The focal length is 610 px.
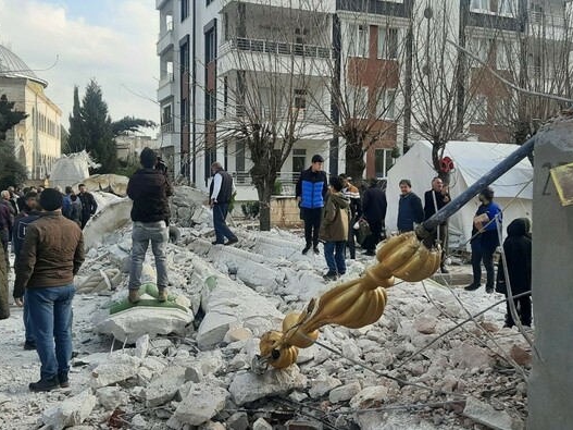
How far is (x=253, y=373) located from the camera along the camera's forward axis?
460 centimetres

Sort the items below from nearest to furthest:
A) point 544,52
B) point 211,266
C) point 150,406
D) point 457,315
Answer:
point 150,406, point 457,315, point 211,266, point 544,52

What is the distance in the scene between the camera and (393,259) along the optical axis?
3.78 metres

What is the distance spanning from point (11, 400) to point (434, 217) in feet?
12.5

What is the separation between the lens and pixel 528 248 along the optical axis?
6154mm

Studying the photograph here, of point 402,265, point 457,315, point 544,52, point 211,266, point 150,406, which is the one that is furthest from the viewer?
point 544,52

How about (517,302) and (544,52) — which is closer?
(517,302)

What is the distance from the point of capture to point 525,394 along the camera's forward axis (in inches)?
152

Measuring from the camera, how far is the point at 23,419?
470cm

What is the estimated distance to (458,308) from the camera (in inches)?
253

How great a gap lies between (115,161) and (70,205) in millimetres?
29131

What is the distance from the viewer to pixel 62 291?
17.3 ft

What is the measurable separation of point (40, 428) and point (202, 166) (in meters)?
25.4

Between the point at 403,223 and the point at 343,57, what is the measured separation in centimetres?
735

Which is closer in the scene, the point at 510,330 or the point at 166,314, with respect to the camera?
the point at 510,330

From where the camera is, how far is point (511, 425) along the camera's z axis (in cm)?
353

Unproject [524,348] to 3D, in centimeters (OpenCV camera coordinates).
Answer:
(167, 94, 436)

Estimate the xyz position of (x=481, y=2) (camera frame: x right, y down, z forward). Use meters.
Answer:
(5.80, -6.33, 18.46)

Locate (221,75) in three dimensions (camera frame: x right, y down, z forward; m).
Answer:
(-2.20, -4.68, 20.32)

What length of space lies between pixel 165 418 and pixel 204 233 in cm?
958

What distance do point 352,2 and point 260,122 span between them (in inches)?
195

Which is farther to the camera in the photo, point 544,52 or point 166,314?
point 544,52

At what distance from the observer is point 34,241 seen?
5.06 meters
